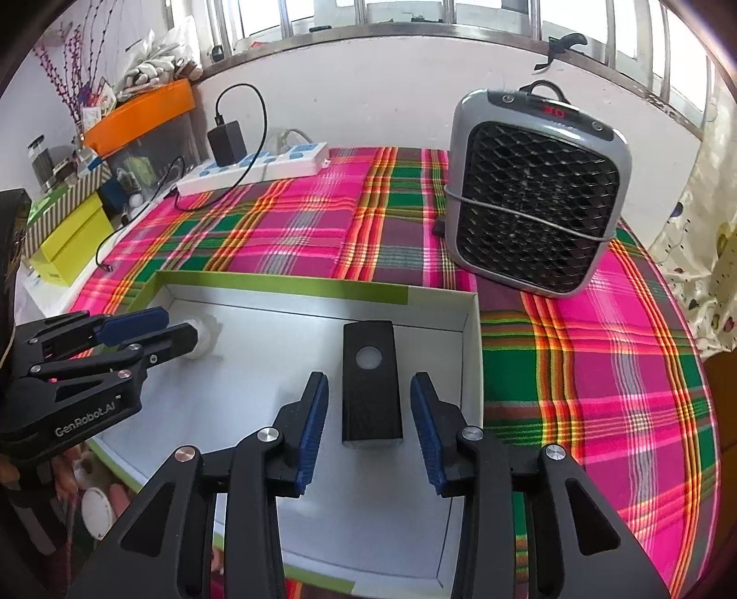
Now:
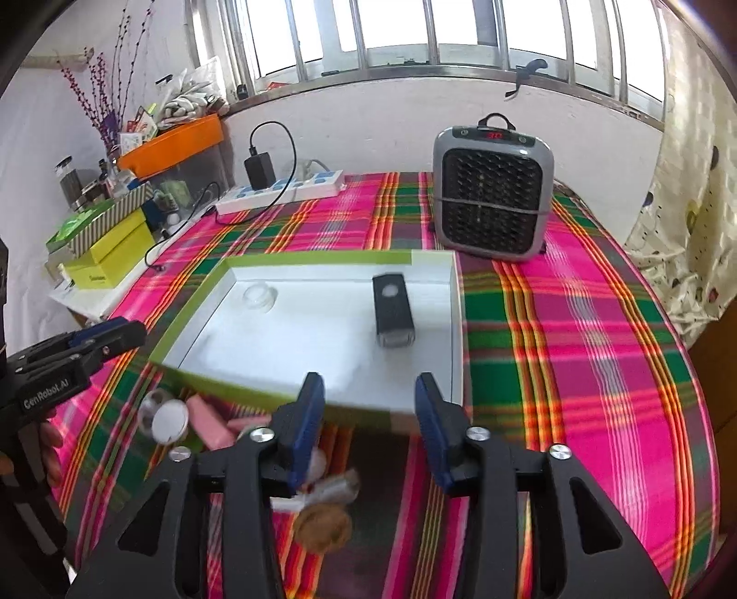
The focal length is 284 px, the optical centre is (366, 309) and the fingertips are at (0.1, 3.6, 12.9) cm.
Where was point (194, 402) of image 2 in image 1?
[116, 489]
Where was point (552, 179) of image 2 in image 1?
[626, 193]
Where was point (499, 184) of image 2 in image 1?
[554, 188]
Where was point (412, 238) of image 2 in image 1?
[410, 246]
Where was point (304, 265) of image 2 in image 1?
[251, 290]
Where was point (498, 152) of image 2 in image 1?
[559, 139]
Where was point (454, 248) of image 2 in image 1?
[471, 272]
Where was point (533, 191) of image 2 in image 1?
[603, 209]
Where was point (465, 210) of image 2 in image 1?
[495, 220]
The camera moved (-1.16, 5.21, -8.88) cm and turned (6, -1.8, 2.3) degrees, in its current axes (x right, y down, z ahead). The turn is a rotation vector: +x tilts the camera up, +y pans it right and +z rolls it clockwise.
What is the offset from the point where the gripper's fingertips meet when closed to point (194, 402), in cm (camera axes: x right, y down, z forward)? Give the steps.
Same point in image 1: (116, 489)
Lens distortion: too large to triangulate
Depth by eye: about 16.8 cm
Right of the camera: about -12.3 cm
Down from the camera: about 6.6 cm
From the fingertips = (right, down, depth) - fingertips = (-12.3, 6.6, 16.8) - (0.1, 3.6, 12.9) = (-12.4, 3.0, 3.9) cm
Between the fingers? no
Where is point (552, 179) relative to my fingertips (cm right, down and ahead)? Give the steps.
Same point in image 1: (626, 193)
Lens distortion: too large to triangulate
Depth by eye: about 19.2 cm
Right of the camera: about 16.4 cm
Down from the camera: about -11.5 cm
From the fingertips = (right, down, depth) - fingertips = (16.4, -11.5, 19.2) - (0.1, 3.6, 12.9) = (16.3, -15.1, 6.3) cm
Between the fingers? no
